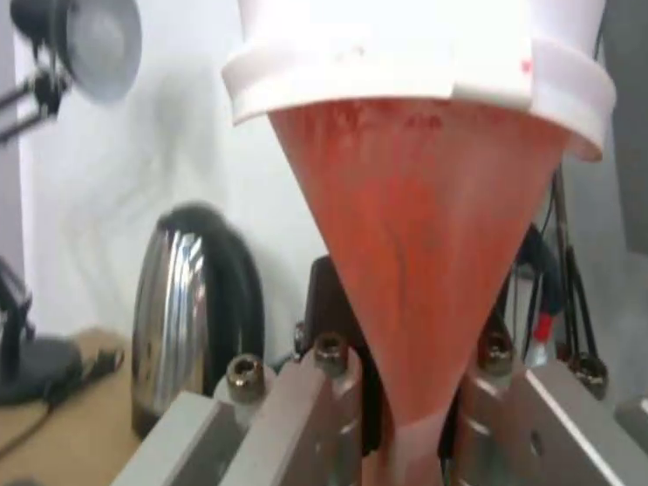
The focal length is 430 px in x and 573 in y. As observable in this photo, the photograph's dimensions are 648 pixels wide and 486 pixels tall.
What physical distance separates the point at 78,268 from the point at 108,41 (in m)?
0.530

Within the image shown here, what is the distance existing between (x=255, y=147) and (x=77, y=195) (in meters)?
0.525

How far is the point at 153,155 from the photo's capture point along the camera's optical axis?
79.3 cm

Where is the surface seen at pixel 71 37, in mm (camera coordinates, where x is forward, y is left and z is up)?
(532, 302, 185)

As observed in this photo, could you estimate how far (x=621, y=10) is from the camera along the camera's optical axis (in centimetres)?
122.4

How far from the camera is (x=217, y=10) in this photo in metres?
0.670

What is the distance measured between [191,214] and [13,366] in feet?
0.985

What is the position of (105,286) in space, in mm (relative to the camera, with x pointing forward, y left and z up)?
(923, 457, -69)

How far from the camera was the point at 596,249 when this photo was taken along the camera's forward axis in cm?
211.8

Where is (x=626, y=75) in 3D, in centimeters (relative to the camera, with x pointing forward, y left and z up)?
(127.4, -95.5, 39.7)

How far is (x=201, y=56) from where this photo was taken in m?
0.700

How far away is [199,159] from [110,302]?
1.202ft

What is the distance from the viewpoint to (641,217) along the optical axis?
1.372 meters

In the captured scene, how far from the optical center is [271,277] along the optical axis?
0.660m

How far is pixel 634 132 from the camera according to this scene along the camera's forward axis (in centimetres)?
130.5

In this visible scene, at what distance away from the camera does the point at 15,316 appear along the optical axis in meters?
0.669

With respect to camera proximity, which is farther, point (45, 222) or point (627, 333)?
point (627, 333)

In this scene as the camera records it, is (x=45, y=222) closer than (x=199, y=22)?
No

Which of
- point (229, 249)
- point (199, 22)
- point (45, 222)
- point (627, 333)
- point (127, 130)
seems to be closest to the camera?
point (229, 249)

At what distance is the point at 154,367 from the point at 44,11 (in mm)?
362

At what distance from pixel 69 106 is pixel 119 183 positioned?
0.613 ft

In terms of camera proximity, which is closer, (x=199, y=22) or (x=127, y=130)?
(x=199, y=22)

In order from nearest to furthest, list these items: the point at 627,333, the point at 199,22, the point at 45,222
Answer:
the point at 199,22, the point at 45,222, the point at 627,333
